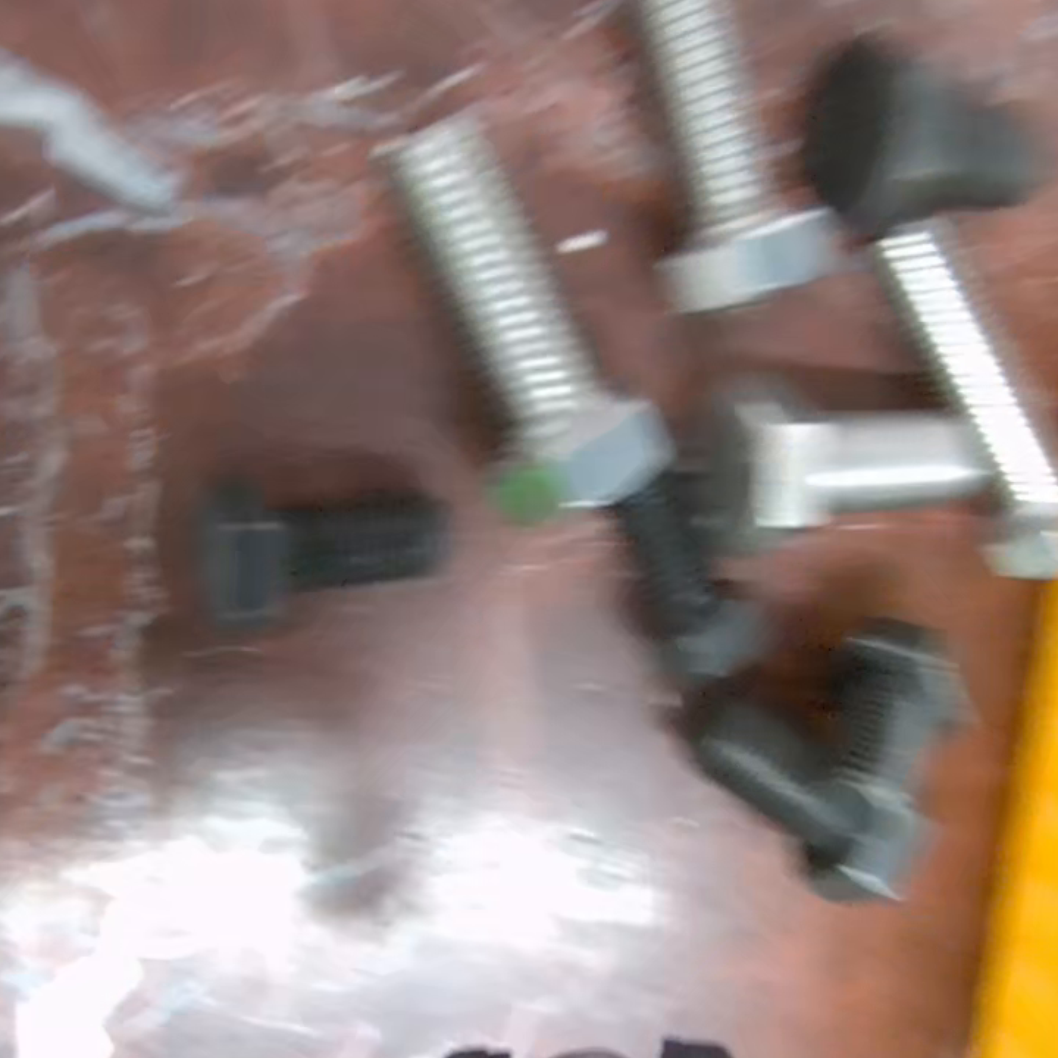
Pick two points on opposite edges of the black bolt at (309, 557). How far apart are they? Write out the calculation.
Actual size ≈ 3.2 cm
Endpoints: (197, 554), (438, 562)
Size in the image = √((438 - 197)² + (562 - 554)²) = 241 px
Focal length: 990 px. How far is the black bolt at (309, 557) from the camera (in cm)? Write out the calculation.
Distance from the camera = focal length × actual size / size in the image = 990 × 3.2 / 241 = 13.1 cm
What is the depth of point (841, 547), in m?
0.178
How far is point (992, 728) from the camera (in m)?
0.200
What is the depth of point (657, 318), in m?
0.156
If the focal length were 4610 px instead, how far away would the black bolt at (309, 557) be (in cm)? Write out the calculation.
Distance from the camera = focal length × actual size / size in the image = 4610 × 3.2 / 241 = 61.2 cm
